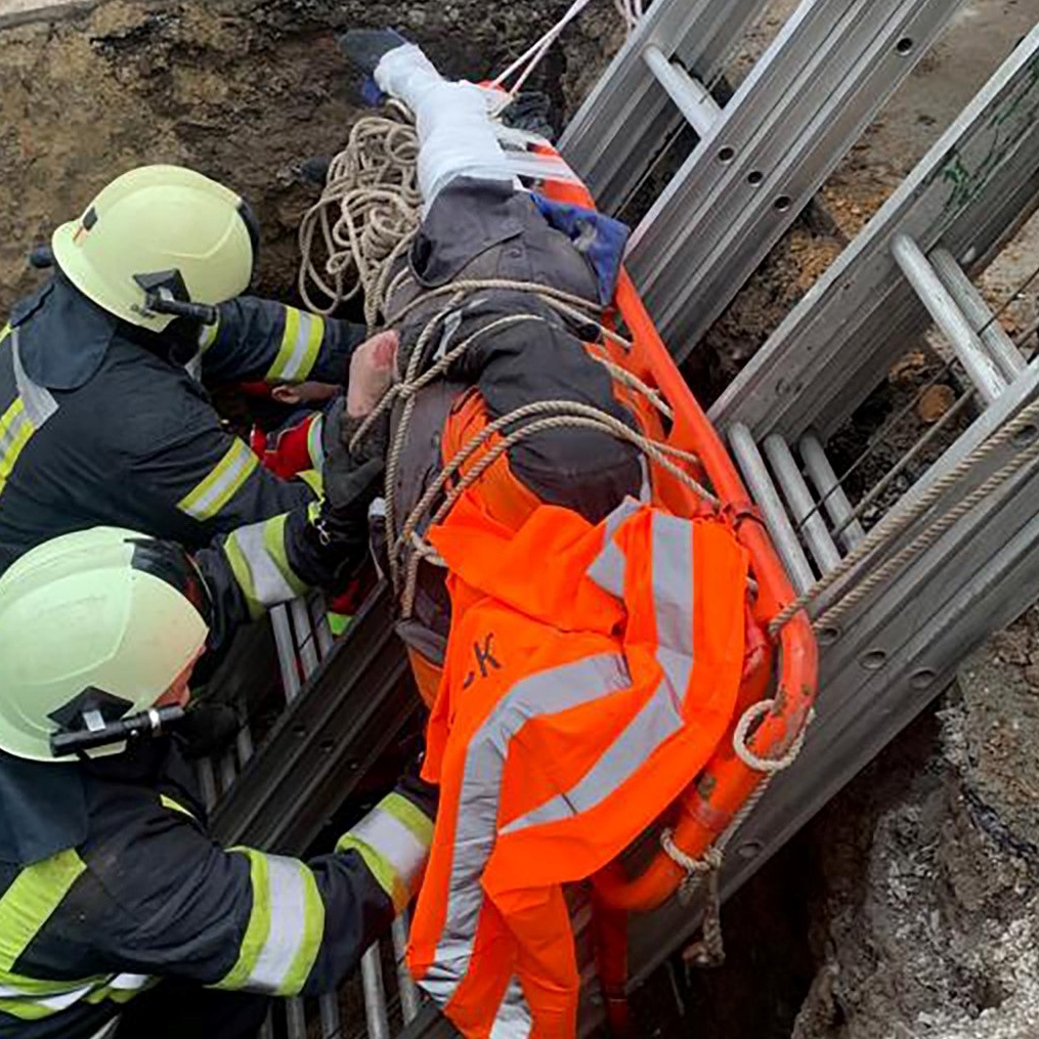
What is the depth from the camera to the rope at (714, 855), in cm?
194.1
